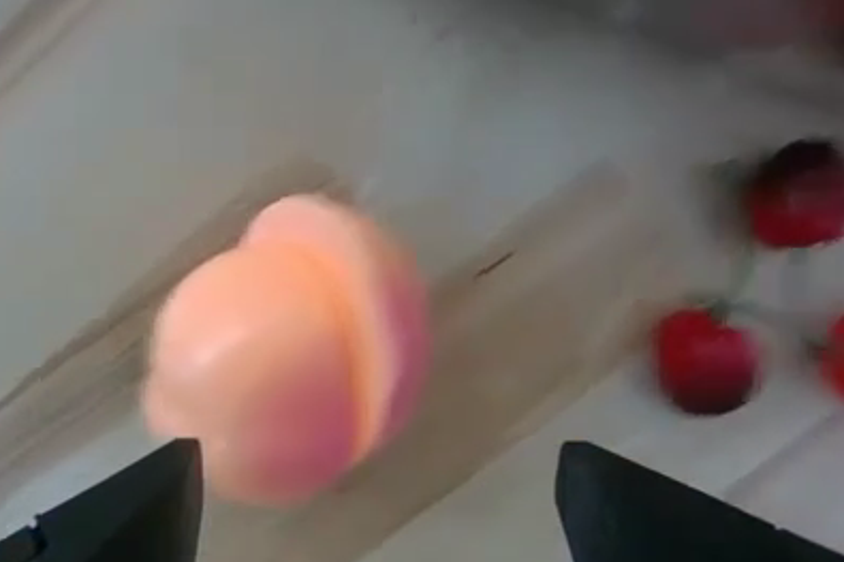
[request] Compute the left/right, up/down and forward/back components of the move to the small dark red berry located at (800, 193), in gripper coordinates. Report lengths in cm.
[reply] right 8.9 cm; up 3.7 cm; forward 4.9 cm
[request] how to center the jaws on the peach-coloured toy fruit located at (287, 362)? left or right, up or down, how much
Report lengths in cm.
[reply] left 1.6 cm; up 1.1 cm
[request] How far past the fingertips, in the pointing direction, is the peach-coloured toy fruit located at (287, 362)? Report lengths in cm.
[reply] 1.8 cm
